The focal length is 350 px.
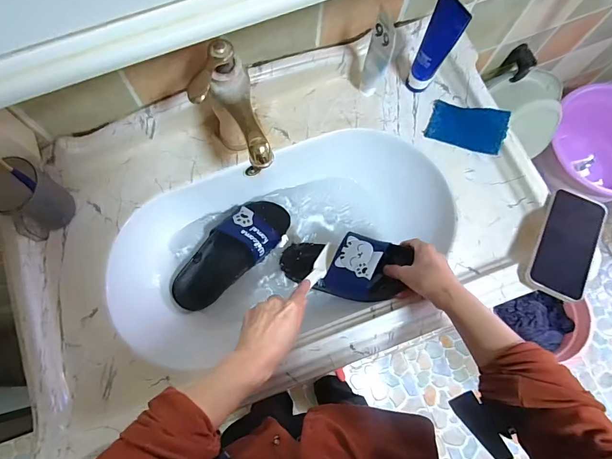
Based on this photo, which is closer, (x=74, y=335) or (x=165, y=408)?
(x=165, y=408)

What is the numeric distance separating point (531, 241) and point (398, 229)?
0.661ft

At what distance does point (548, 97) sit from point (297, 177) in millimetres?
691

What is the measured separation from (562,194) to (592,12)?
545 millimetres

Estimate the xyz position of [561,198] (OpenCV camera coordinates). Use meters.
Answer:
(0.374, -0.043, 0.552)

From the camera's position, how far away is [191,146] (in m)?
0.593

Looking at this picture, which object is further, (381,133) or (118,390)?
(381,133)

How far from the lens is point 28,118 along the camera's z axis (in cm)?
48.1

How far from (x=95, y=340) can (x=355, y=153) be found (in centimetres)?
53.3

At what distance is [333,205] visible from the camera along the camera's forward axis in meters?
0.705

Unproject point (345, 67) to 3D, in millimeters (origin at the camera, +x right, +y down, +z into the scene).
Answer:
(64, -276, 630)

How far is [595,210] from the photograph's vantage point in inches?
21.47

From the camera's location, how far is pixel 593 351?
54.44 inches

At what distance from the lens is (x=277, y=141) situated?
1.980 feet

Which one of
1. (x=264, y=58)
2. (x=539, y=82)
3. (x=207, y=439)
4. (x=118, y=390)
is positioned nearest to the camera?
(x=207, y=439)

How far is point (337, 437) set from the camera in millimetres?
374

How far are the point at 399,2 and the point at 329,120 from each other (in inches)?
7.73

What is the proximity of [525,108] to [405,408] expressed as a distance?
1.005 metres

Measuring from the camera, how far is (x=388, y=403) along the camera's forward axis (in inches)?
48.72

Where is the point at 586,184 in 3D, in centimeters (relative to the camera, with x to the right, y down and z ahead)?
(79.3, -12.3, 107.5)

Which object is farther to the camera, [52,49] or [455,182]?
[455,182]

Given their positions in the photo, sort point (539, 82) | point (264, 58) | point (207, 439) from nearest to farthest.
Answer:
point (207, 439) → point (264, 58) → point (539, 82)

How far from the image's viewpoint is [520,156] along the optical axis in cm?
58.0
